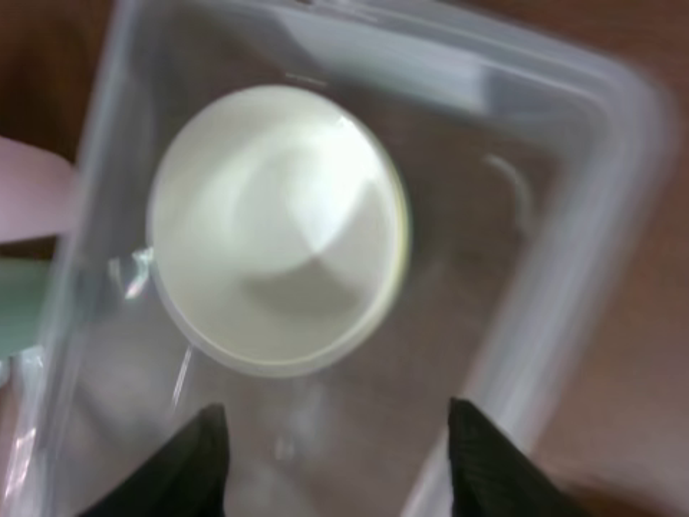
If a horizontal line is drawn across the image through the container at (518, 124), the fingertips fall below it.
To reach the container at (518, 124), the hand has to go right.
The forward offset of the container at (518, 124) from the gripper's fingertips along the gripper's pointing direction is 15.0 cm.
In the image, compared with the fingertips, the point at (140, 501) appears lower.
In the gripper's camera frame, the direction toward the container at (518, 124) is up.
